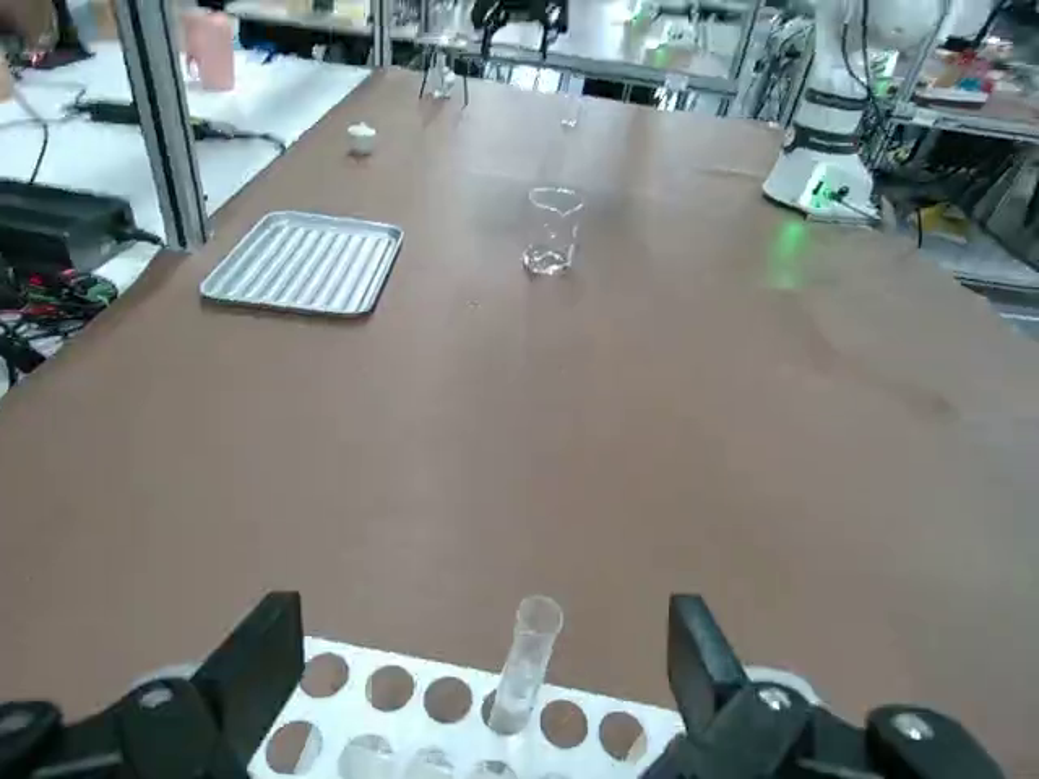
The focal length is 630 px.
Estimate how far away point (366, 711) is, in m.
0.292
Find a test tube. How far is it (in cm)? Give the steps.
Pixel: (539, 615)
Edges: (507, 660), (546, 673)
Apparent span = √((546 − 507)² + (673 − 660)²) = 41 px
Real span ≈ 1.7 cm
Distance = focal length × real span ÷ apparent span = 630 × 1.7 ÷ 41 = 26.1 cm
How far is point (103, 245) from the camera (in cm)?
76.1
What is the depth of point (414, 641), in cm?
42.3
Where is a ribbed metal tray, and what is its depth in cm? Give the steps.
Pixel: (312, 263)
Edges: (229, 253), (388, 272)
Apparent span = √((388 − 229)² + (272 − 253)²) = 160 px
Real span ≈ 19.9 cm
Distance = focal length × real span ÷ apparent span = 630 × 19.9 ÷ 160 = 78.4 cm
